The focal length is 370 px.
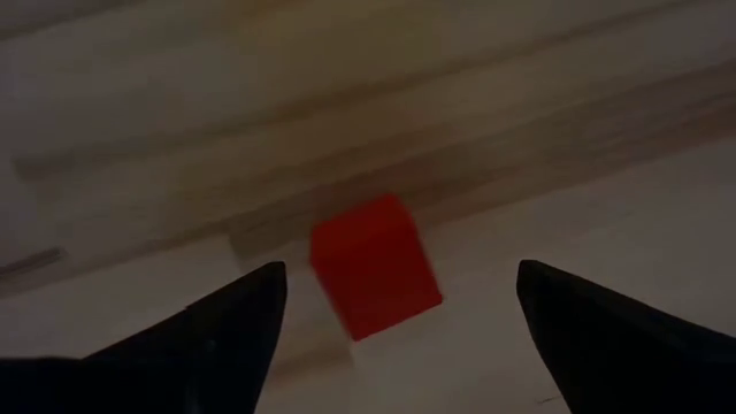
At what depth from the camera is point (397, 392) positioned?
147 mm

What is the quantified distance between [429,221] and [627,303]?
6.4 centimetres

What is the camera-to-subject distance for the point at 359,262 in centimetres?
9.8

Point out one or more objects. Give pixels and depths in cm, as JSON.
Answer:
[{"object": "small red cube", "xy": [374, 265], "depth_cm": 9.9}]

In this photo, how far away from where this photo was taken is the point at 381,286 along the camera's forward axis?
101 millimetres

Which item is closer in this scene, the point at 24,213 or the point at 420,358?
the point at 24,213

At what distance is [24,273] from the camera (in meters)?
0.115

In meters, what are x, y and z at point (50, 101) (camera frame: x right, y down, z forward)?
(-0.090, -0.031, 0.104)

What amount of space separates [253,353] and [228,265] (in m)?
0.047

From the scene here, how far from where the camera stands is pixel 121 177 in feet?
0.366

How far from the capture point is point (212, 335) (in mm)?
65

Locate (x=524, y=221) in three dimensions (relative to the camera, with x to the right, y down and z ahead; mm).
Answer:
(56, 4, 135)

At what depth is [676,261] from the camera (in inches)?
5.86

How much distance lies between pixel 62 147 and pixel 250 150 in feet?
0.174

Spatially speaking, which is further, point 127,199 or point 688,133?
point 688,133

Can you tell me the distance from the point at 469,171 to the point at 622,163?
58 mm

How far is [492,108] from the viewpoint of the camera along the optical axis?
122 millimetres
